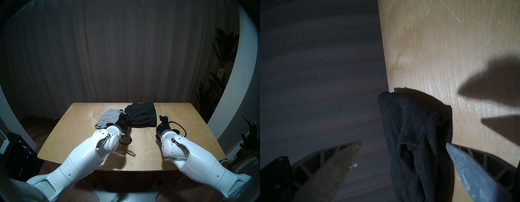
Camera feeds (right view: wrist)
distance from camera to the black shorts seen at 412,142: 18cm.
distance from camera to the surface at 469,88: 14cm.
distance from camera to the surface at 406,133: 19cm.
distance from camera to the surface at 325,0: 78cm.
distance from camera to the surface at 494,90: 11cm.
